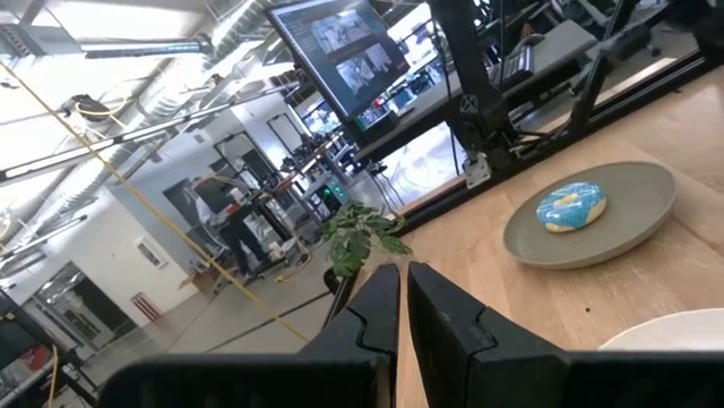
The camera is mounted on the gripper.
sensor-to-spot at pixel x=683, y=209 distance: 0.369 metres
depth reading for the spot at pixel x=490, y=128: 0.671 metres
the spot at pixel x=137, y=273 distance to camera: 5.054 metres
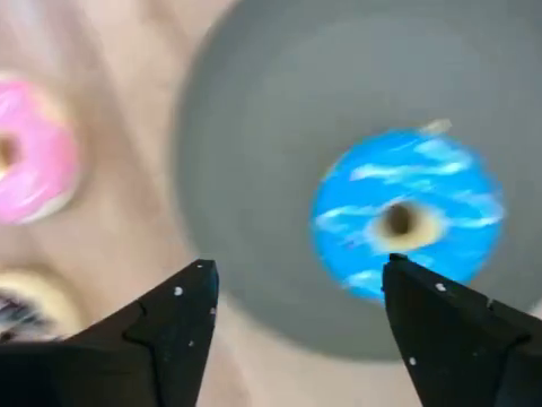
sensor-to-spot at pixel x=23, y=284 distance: 0.220 metres
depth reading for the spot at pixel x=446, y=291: 0.077 metres
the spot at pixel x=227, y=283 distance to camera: 0.201 metres
